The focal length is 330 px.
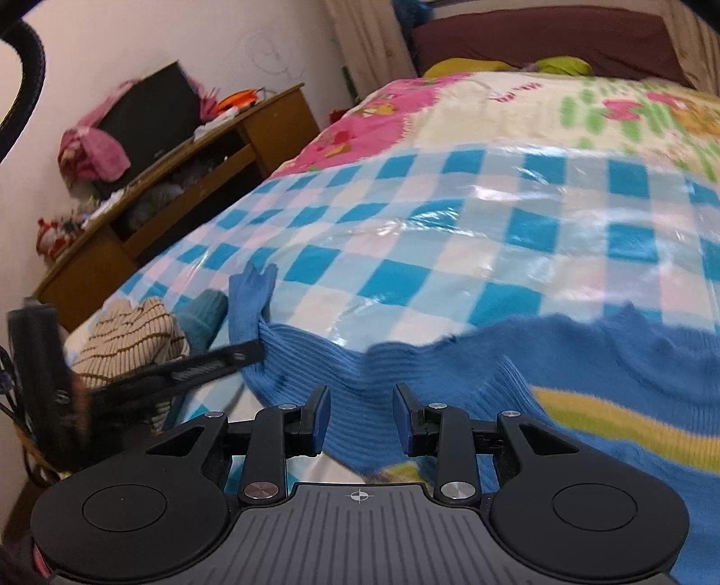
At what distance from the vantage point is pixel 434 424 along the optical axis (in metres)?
0.098

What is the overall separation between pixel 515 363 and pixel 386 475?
11.7 cm

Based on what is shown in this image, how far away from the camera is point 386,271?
0.334 m

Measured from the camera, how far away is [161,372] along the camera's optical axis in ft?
0.511

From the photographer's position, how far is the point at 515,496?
49 millimetres

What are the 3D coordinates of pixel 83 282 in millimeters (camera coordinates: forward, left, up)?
(829, 925, 98)

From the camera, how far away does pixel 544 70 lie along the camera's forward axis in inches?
43.14

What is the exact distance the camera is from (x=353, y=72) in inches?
71.54

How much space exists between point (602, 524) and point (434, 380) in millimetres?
187

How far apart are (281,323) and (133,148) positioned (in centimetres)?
134.3

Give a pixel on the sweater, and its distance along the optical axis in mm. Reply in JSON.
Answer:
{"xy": [518, 374], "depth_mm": 198}

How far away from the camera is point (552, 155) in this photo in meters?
0.345

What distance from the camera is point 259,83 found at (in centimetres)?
152.8

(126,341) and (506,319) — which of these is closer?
(506,319)

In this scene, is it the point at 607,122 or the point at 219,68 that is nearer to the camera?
the point at 607,122

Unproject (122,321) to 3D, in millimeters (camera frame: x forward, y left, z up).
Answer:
(338, 296, -12)

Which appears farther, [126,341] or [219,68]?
[219,68]

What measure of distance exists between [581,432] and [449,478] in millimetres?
164
